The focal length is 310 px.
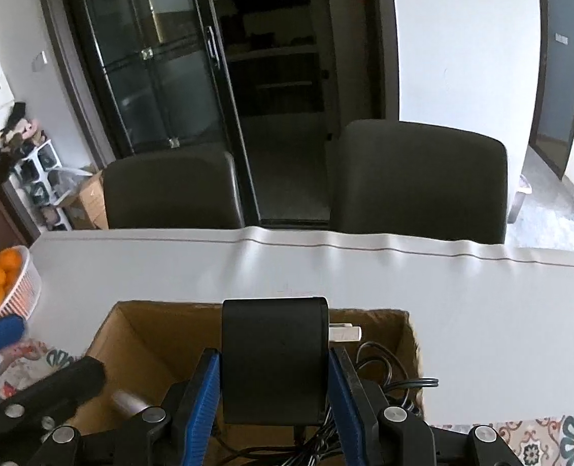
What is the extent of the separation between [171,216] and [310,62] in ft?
8.916

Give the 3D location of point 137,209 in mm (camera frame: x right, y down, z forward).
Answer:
(-328, -60, 638)

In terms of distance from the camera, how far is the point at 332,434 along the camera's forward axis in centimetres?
10.7

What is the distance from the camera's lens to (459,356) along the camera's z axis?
308 millimetres

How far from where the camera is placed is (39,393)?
7.5 cm

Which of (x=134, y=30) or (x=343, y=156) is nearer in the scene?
(x=343, y=156)

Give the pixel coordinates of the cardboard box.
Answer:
(146,331)

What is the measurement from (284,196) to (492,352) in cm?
171.0

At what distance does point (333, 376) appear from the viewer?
100 mm

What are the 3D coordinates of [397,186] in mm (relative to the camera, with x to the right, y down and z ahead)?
(226, -99, 616)

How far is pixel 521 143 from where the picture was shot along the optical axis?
104.6 centimetres

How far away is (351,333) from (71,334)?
48.0 cm

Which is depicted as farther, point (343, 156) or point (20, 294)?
point (343, 156)

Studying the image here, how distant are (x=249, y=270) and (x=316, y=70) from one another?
9.400ft

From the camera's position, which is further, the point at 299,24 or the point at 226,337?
the point at 299,24

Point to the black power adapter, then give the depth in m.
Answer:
[274, 357], 0.112 m

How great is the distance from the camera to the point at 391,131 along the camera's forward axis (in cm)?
59.2

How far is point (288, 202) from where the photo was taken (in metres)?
1.901

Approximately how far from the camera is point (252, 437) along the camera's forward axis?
261 mm
